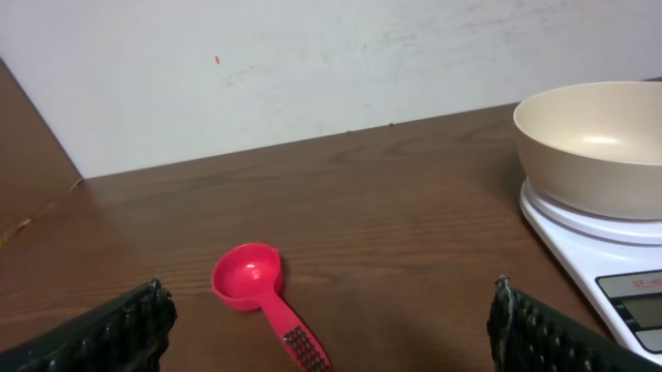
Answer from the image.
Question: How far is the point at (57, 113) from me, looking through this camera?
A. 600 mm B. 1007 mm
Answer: A.

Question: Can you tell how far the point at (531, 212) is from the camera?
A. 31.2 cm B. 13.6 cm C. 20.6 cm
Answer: A.

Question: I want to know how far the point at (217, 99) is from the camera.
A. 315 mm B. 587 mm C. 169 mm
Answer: B.

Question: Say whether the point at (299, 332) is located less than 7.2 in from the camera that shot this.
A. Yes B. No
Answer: B.

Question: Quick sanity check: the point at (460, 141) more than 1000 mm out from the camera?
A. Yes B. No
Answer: B.

